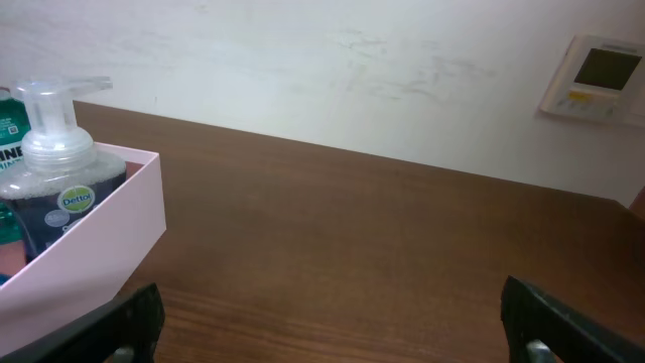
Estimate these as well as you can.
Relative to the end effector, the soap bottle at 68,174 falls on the left.
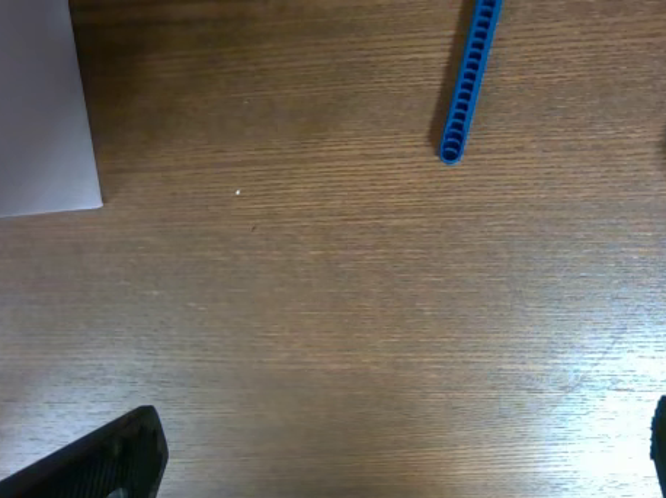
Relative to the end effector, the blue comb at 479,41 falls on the right.
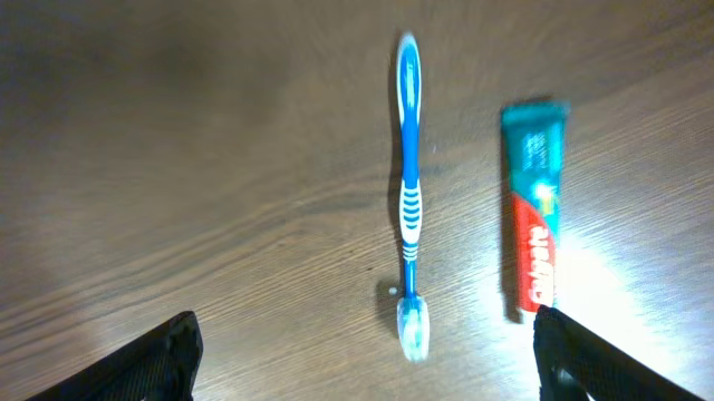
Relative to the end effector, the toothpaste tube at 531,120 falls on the right.
